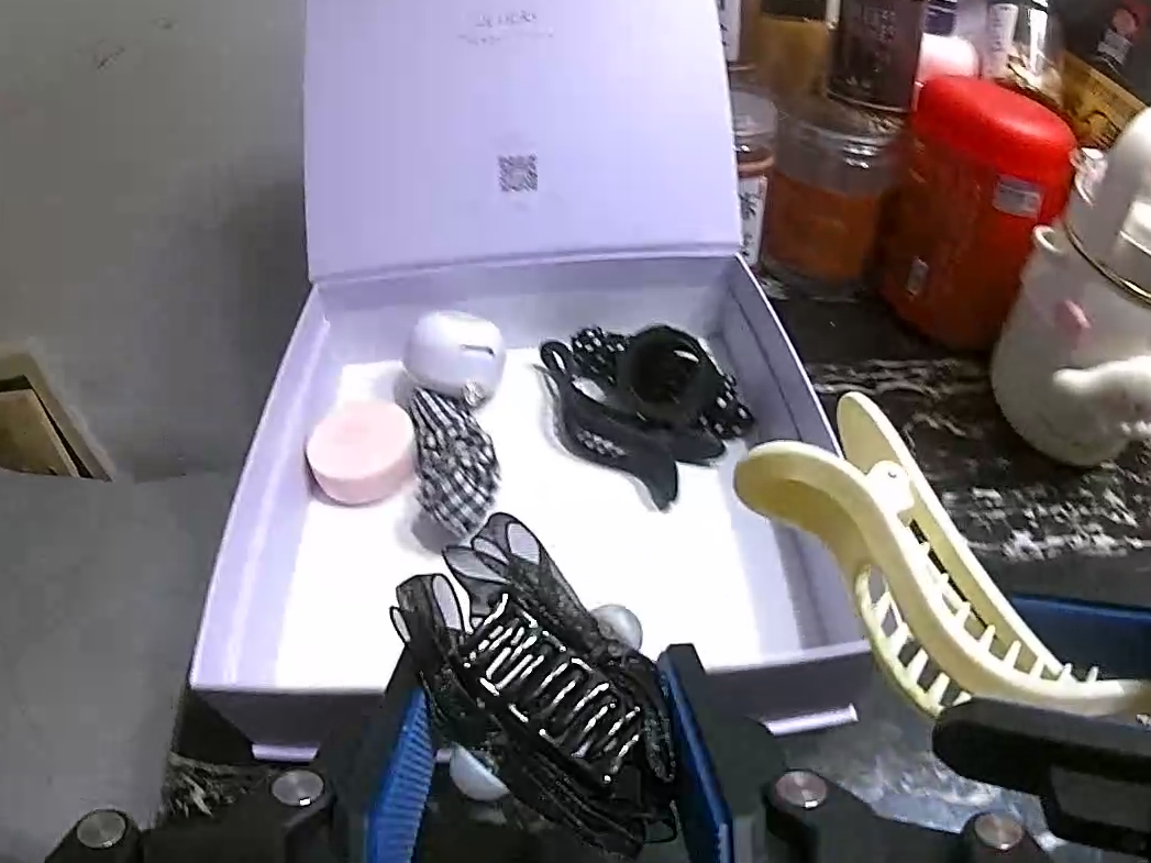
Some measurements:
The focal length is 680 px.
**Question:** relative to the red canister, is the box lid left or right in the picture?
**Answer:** left

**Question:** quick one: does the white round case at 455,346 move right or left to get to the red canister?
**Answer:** right

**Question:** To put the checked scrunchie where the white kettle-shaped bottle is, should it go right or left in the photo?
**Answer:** right

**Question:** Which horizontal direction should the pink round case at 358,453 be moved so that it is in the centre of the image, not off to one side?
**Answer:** right

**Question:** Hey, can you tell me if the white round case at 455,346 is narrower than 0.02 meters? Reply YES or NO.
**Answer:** NO

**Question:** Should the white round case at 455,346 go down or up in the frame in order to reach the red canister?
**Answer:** up

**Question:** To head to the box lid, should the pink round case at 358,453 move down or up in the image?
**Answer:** up

